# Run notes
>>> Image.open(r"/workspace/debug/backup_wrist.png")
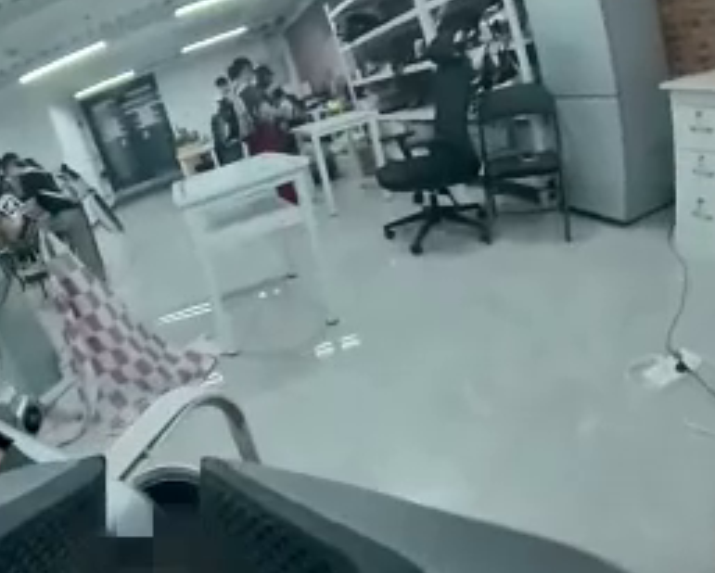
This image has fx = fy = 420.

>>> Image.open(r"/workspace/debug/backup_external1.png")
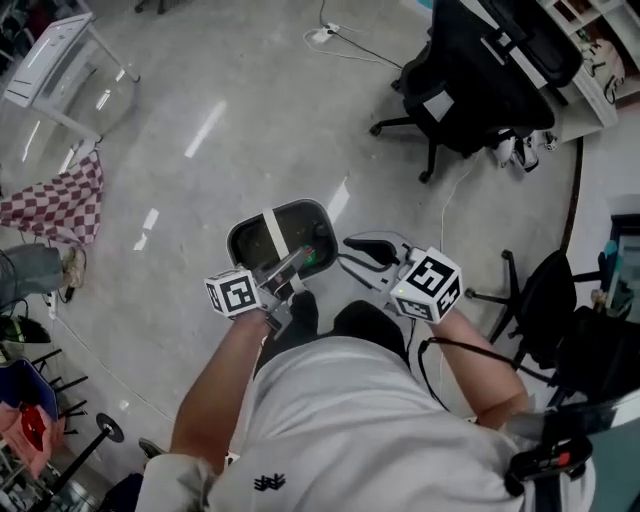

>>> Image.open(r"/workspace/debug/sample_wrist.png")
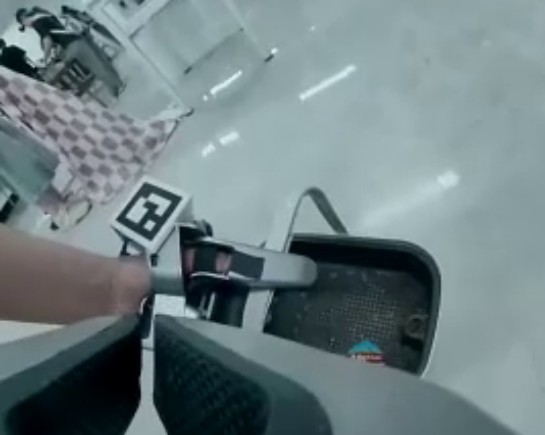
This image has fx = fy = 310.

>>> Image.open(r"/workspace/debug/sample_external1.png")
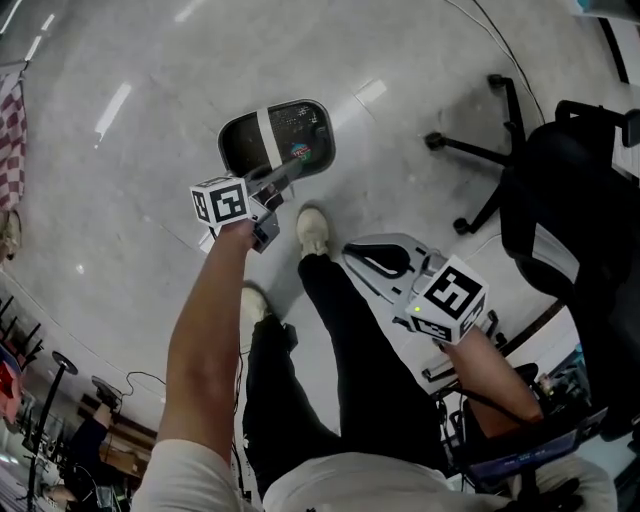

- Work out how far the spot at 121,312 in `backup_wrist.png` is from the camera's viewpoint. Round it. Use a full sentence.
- The camera is separated from the spot at 121,312 in `backup_wrist.png` by 1.5 m.
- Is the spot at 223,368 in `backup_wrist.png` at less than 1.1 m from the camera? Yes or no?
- No.
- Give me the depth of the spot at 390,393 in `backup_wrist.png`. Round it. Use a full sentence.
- The depth of the spot at 390,393 in `backup_wrist.png` is 1.6 m.
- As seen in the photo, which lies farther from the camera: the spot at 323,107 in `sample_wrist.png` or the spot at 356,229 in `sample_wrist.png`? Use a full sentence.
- Ranking the spot at 323,107 in `sample_wrist.png` and the spot at 356,229 in `sample_wrist.png` by depth, the farther comes out as the spot at 323,107 in `sample_wrist.png`.
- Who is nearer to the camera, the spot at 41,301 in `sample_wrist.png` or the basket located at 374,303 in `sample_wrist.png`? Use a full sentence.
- From the camera's viewpoint, the closer of the spot at 41,301 in `sample_wrist.png` and the basket located at 374,303 in `sample_wrist.png` is the spot at 41,301 in `sample_wrist.png`.
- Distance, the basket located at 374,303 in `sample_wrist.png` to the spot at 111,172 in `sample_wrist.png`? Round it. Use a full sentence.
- Going straight from the basket located at 374,303 in `sample_wrist.png` to the spot at 111,172 in `sample_wrist.png` covers 1.4 m.
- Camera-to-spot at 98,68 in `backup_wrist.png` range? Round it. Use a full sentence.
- The distance between the camera and the spot at 98,68 in `backup_wrist.png` comes out to 3.8 m.
